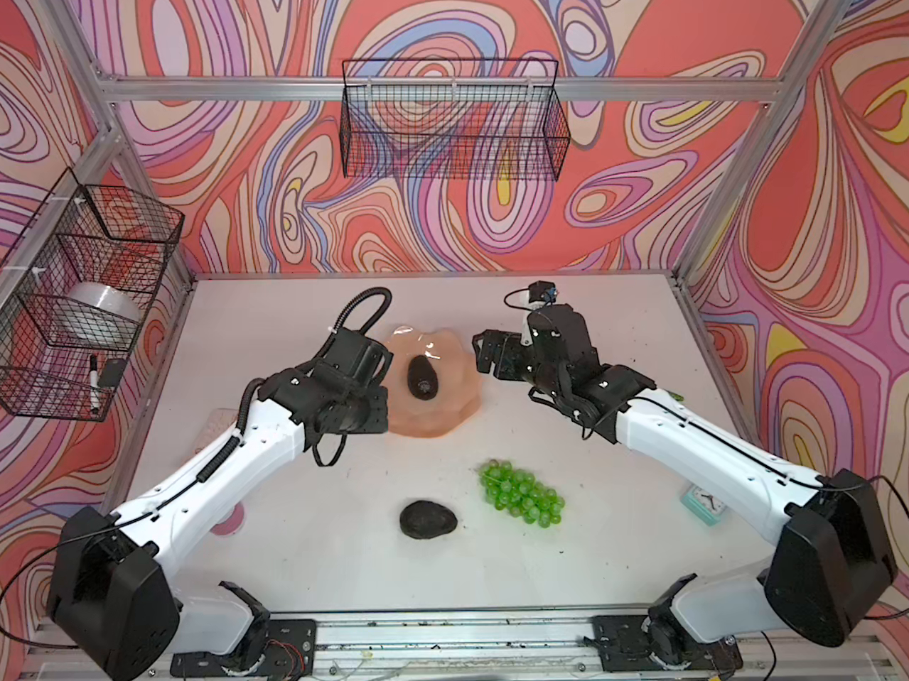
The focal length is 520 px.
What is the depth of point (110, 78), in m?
0.89
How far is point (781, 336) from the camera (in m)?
0.95
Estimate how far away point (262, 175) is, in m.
1.07
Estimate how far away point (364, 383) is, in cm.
65.3
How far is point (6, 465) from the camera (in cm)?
72.0
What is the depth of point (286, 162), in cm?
105.3
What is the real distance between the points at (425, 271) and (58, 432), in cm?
80.4
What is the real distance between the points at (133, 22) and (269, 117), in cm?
24.8
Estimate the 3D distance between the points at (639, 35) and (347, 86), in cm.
50.3
